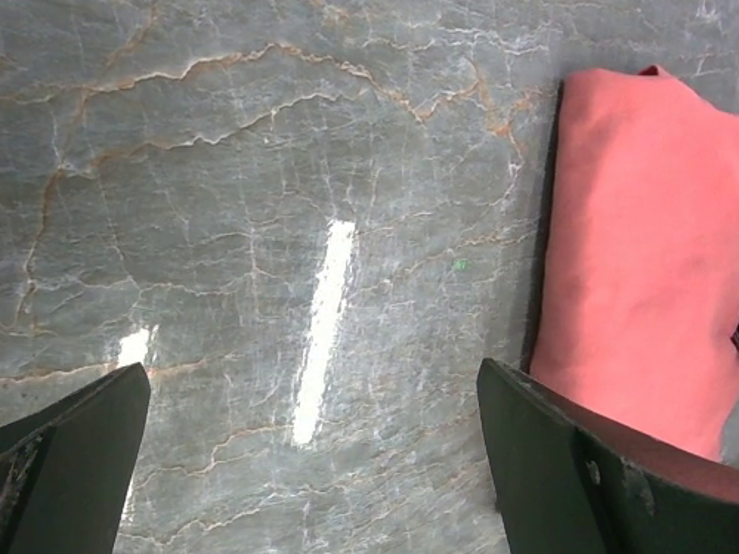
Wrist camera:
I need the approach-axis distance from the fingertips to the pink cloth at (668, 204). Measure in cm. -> 14.2 cm
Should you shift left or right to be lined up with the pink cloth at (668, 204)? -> Right
